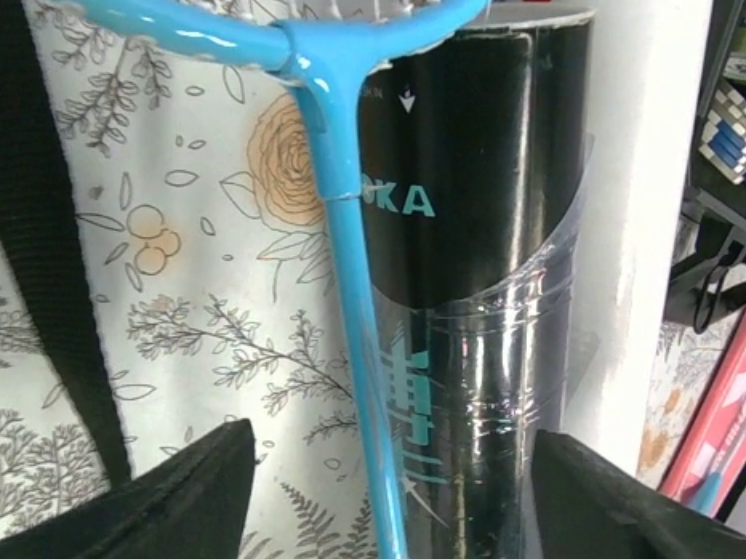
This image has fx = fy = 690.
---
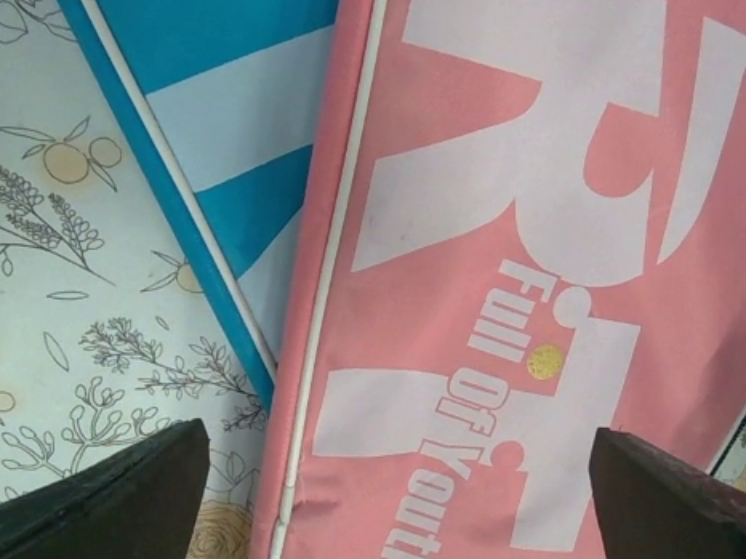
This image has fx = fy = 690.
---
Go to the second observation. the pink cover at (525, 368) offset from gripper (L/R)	Right: 1.6 inches
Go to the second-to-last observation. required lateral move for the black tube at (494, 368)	Right
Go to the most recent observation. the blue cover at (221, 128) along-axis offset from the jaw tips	3.2 inches
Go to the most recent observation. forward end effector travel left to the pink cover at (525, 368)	2.2 inches
